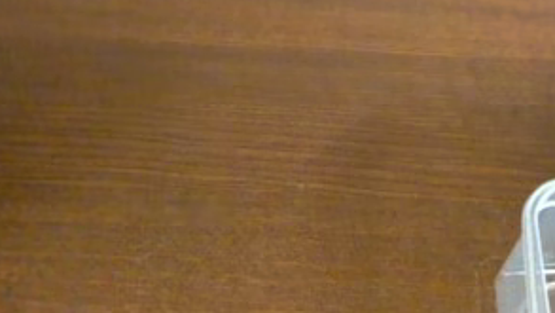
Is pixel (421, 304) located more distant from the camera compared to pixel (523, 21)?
No.
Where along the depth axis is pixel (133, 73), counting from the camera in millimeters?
418 millimeters.
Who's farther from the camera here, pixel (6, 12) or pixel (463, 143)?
Pixel (6, 12).
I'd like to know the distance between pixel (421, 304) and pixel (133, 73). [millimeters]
235 millimeters.
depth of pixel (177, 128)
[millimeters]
395 millimeters.
